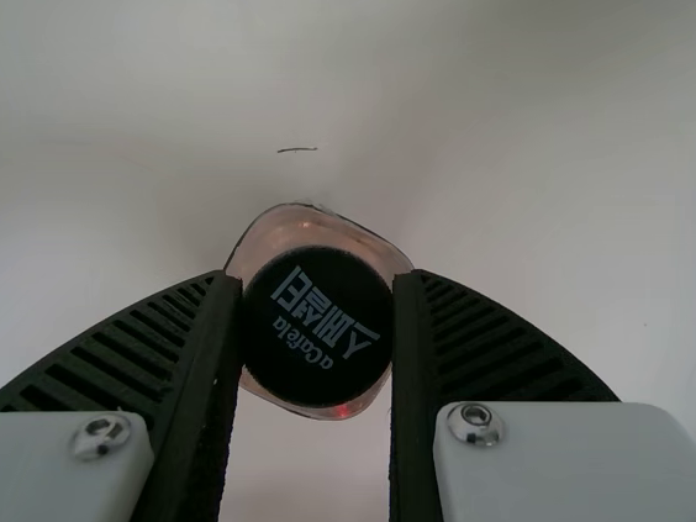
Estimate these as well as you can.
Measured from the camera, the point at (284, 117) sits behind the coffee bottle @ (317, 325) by 6 inches.
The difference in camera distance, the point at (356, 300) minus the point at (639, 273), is -7 inches.
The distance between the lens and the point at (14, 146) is 10 inches.
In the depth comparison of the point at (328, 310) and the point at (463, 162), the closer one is the point at (328, 310).
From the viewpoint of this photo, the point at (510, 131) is 11 inches away.
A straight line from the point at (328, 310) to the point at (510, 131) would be 9 inches long.
